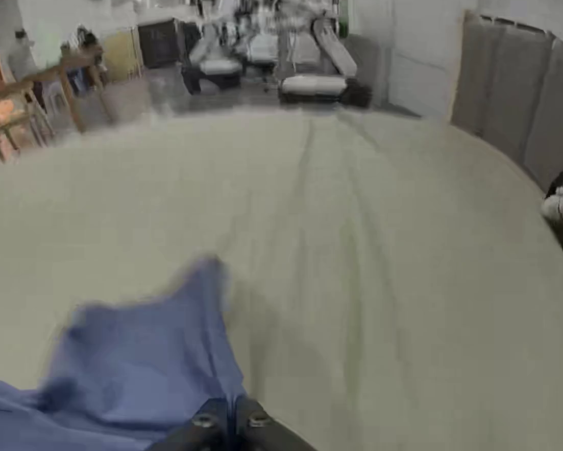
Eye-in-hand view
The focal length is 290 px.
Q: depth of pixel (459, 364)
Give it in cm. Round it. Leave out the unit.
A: 19
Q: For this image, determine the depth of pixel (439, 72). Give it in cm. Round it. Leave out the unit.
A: 207
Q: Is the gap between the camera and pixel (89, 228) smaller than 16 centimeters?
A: No.
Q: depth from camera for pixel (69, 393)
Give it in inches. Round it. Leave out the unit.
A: 5
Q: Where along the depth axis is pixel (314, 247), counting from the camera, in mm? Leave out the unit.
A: 299
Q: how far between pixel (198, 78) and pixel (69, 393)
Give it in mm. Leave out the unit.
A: 3546
